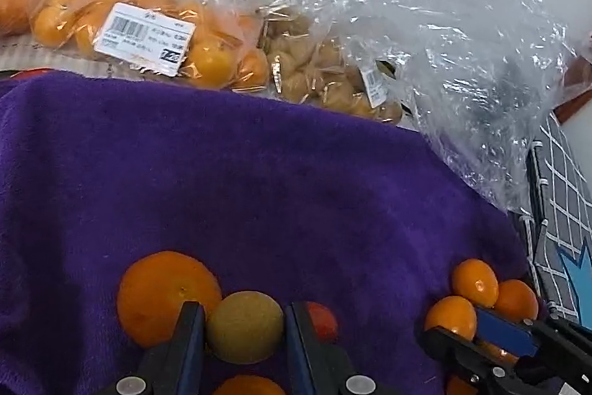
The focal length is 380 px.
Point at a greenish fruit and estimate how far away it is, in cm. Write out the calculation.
Location: (244, 327)
Endpoints: (245, 290), (245, 364)
Size in pixels = 364 - 290 = 74 px
Physical size ≈ 2.4 cm
Distance from the camera = focal length * physical size / size in pixels = 380 * 2.4 / 74 = 12.3 cm
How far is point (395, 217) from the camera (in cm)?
24.3
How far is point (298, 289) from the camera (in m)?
0.19
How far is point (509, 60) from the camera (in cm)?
23.0
